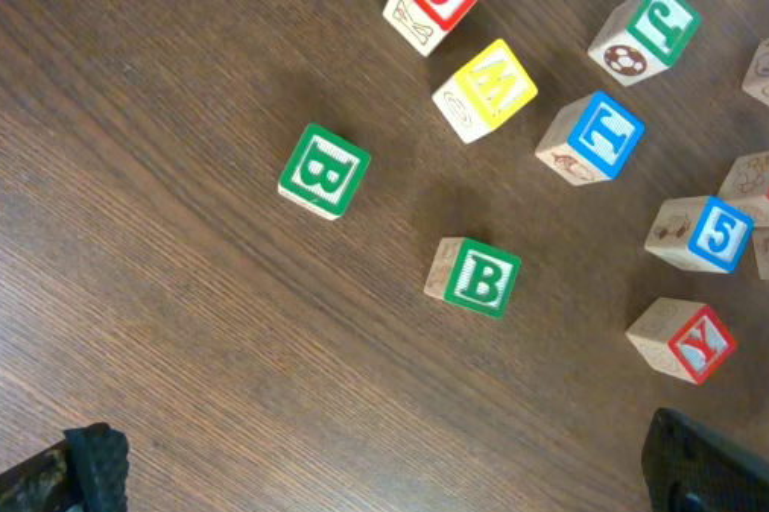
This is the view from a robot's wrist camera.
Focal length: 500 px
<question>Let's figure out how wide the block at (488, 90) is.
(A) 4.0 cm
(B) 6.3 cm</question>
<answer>(A) 4.0 cm</answer>
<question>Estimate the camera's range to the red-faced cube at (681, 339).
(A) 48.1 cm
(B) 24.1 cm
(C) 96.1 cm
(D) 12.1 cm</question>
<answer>(B) 24.1 cm</answer>
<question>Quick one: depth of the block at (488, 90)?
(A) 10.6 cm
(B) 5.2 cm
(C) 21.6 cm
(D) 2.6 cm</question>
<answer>(C) 21.6 cm</answer>
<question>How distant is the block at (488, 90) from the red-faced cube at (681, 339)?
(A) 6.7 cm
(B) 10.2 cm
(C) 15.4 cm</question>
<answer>(C) 15.4 cm</answer>
